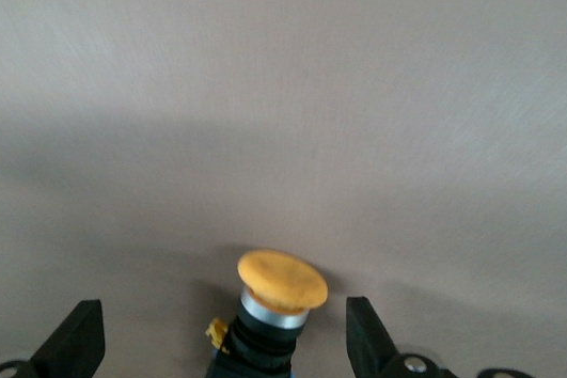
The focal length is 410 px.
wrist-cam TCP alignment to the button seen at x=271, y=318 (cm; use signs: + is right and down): (+1.9, +0.7)
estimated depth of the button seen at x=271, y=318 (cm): 16.7
